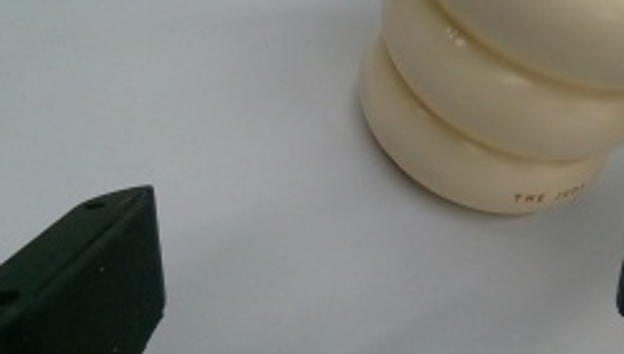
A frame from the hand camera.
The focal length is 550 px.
Prompt: What distance is pixel x=54, y=190 from the camera at? Use cm. No need to be exact. Digits only.
Response: 18

Prompt: What distance is pixel x=1, y=203 from the camera at? Use cm. No need to be exact. Digits only.
Response: 18

Prompt: What distance is pixel x=387, y=183 from the camera at? Use cm. No need to be exact. Digits only.
Response: 21

Prompt: What distance is pixel x=420, y=294 from the camera at? Use cm. No need to be exact. Digits only.
Response: 18

Prompt: What distance is pixel x=99, y=190 from the camera at? Use cm. No need to be exact. Digits only.
Response: 18

Prompt: What distance is pixel x=360, y=236 from the camera at? Use cm. No need to be exact. Digits only.
Response: 19

Prompt: I want to know how far pixel x=458, y=120 is from the camera. Use cm. No need to be exact. Digits only.
Response: 17

